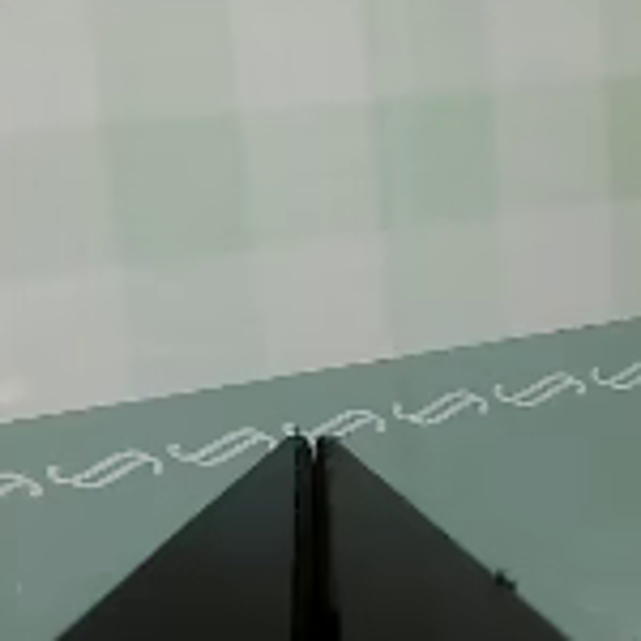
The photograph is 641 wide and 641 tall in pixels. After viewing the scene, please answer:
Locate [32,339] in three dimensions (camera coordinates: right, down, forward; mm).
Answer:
(-79, 5, 282)

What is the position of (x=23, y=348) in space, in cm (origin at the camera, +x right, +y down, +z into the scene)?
(-8.1, 0.8, 28.2)

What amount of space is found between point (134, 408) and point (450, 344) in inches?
3.86

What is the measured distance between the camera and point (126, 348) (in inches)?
11.41

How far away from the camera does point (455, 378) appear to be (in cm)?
32.0

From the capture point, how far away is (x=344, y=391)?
12.21 inches

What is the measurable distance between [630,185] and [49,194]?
180 millimetres

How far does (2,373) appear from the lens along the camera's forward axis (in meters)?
0.281

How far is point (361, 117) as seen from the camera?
0.299 m

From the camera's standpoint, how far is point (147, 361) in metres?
0.292

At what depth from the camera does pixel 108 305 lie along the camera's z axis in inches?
11.29

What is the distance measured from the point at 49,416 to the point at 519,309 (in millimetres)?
146

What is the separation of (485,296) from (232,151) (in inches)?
3.57

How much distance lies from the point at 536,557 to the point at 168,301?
0.489 ft

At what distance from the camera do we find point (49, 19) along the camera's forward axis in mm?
272

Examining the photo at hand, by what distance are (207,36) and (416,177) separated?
7.4 cm

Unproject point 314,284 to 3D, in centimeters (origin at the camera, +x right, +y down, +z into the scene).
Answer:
(-0.2, -1.1, 30.3)

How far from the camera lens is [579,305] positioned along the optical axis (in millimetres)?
329
